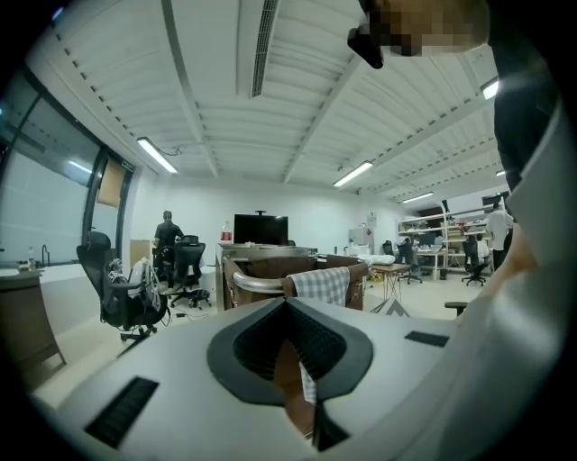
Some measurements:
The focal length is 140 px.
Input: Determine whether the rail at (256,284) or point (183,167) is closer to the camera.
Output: The rail at (256,284)
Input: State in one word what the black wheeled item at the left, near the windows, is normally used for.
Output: Sitting
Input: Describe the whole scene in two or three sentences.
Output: A wide-angle view shows a bright white room with a ribbed ceiling, strip lights and windows on the left. Black office chairs, a dark screen, a brown container with a checked cloth over its edge, and shelving are spread around the room. A person leans in close at the upper right, and other people are standing further back.
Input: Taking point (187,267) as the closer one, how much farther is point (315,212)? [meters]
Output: 1.95 m
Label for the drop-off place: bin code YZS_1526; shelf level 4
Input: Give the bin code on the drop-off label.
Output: YZS_1526
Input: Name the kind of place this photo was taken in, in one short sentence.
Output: It was taken indoors, in a large workshop or office-like room.
